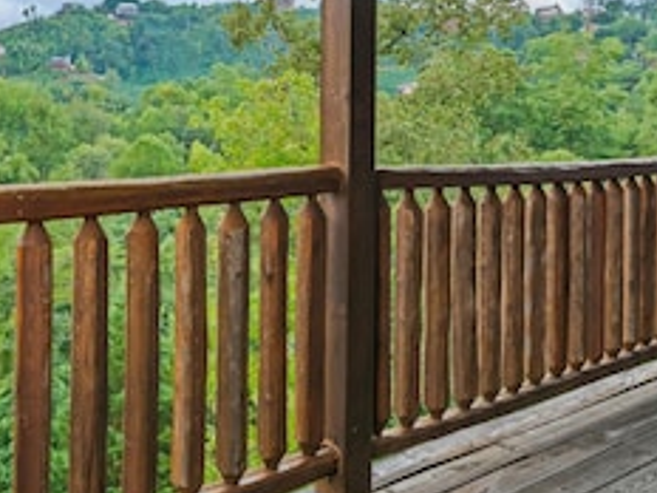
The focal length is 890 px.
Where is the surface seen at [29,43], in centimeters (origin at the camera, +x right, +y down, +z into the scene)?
(-430, -291, 1216)

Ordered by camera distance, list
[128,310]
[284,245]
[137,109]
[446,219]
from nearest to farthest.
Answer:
[128,310] → [284,245] → [446,219] → [137,109]

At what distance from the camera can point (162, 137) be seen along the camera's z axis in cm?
1294

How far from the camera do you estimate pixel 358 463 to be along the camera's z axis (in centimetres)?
283

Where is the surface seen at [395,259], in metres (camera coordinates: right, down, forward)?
(0.21, 0.03, 3.06)

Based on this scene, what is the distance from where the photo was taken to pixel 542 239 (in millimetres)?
3553

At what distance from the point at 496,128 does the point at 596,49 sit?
8.15 ft

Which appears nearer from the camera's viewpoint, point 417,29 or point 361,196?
point 361,196

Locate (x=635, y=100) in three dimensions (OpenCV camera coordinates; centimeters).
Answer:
(533, -264, 1647)

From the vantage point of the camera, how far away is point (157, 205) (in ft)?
7.23

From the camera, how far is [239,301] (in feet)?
8.26

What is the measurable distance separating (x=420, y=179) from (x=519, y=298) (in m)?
0.77

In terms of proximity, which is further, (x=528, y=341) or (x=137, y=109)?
(x=137, y=109)

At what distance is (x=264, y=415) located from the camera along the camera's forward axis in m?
2.62

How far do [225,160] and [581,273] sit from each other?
1217cm

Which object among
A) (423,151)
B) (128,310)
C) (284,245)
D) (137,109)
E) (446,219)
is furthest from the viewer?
(423,151)

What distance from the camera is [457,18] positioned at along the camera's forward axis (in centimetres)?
1712

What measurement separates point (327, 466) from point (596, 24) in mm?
16719

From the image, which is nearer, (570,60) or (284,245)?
(284,245)

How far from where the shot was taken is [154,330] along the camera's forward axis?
2293 millimetres

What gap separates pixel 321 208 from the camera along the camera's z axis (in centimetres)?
267

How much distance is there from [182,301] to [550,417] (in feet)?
6.25

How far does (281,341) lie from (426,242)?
68cm
